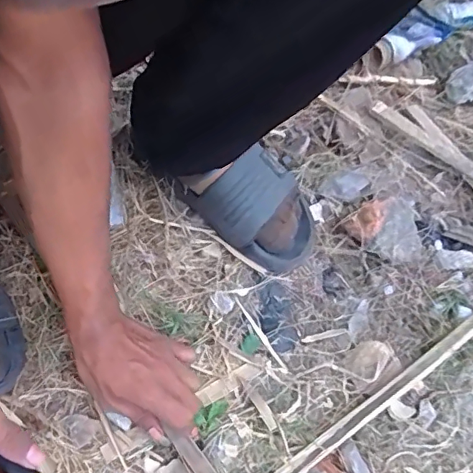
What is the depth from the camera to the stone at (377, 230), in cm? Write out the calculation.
Edges: (343, 229), (418, 229)
Real span across the view ≈ 8.5 cm
Span in pixels = 418 − 343 = 75 px
Focal length ≈ 490 px
Depth = focal length × real span ÷ span in pixels = 490 × 8.5 ÷ 75 = 55.5 cm
